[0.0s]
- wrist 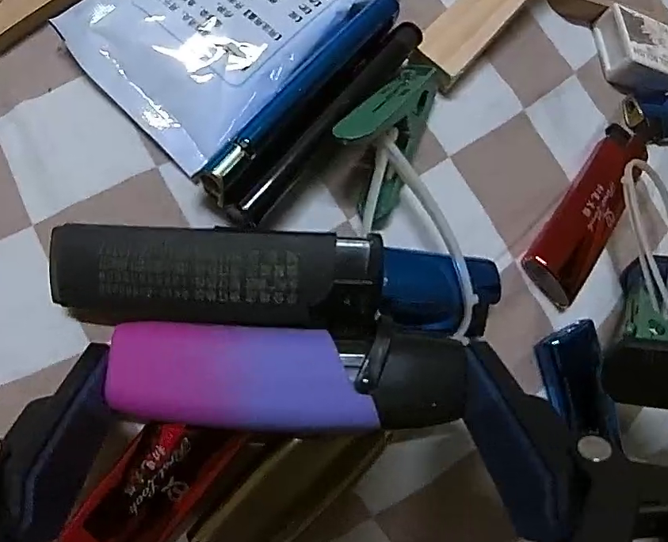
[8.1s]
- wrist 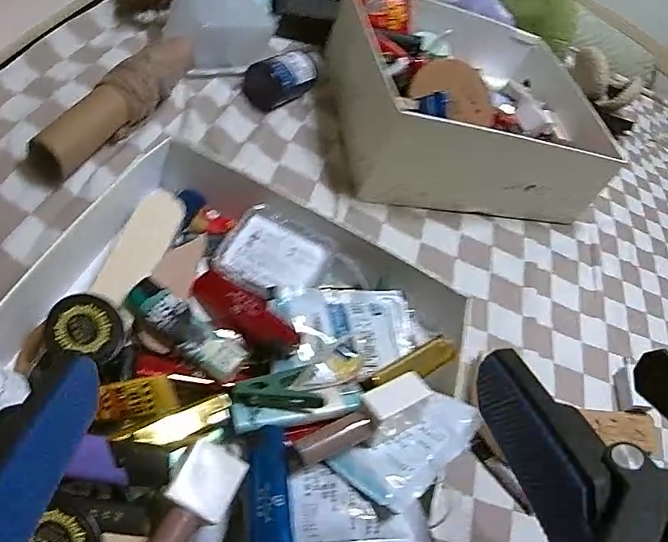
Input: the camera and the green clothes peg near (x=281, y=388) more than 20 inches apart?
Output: no
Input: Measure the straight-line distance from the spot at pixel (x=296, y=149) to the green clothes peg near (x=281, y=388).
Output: 10.8 inches
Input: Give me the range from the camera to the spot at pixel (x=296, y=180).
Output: 17.6 inches
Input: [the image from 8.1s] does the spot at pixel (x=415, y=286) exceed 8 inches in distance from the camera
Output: yes
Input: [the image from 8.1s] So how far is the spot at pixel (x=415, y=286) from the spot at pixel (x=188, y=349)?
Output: 7.3 inches
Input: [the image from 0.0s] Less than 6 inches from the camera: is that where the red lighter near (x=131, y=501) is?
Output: yes
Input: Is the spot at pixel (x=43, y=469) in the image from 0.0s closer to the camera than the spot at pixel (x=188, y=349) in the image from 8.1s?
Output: yes
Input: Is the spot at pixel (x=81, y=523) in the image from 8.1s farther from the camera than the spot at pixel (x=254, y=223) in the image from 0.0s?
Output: yes
